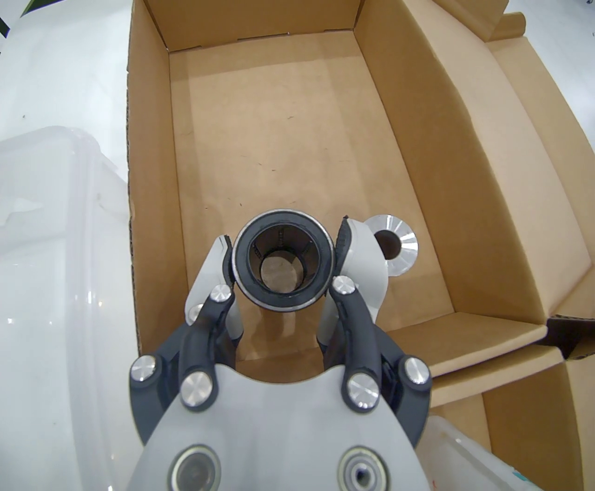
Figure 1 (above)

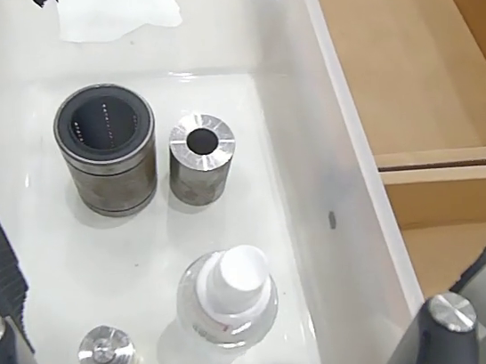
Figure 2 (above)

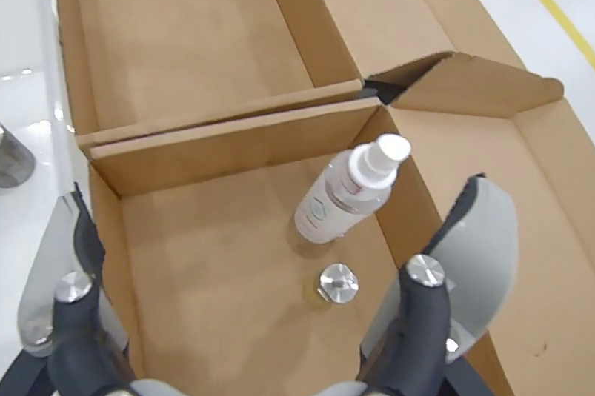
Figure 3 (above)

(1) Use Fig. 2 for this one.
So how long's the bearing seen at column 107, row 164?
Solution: Measured end to end, the bearing seen at column 107, row 164 is approximately 79 millimeters.
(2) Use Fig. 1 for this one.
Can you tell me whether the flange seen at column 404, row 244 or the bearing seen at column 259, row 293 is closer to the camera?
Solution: Between the bearing seen at column 259, row 293 and the flange seen at column 404, row 244, the nearer to the camera turns out to be the bearing.
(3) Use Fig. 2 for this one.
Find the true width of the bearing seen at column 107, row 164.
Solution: To fit around the bearing seen at column 107, row 164, the fingers should spread 47 millimeters.
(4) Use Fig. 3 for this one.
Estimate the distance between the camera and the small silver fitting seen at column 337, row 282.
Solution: The small silver fitting seen at column 337, row 282 sits 232 millimeters from the camera.
